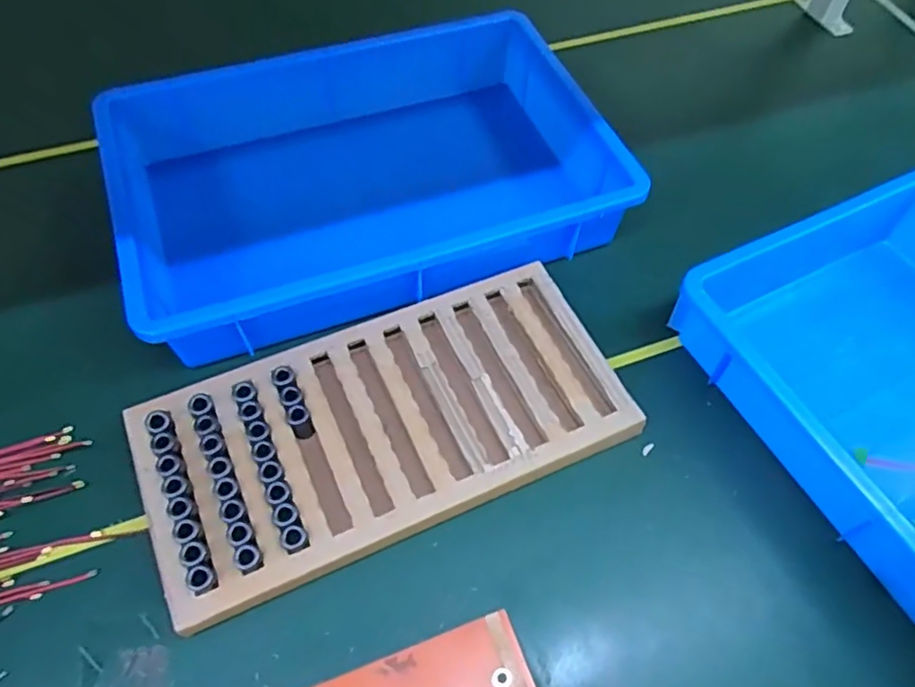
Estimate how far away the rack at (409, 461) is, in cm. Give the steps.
Edge pixels: (149, 532), (592, 336)
True size ≈ 38.1 cm
Size in pixels = sqrt((592 - 149)^2 + (532 - 336)^2) = 484 px
Focal length ≈ 620 px
Distance = focal length * true size / size in pixels = 620 * 38.1 / 484 = 48.8 cm
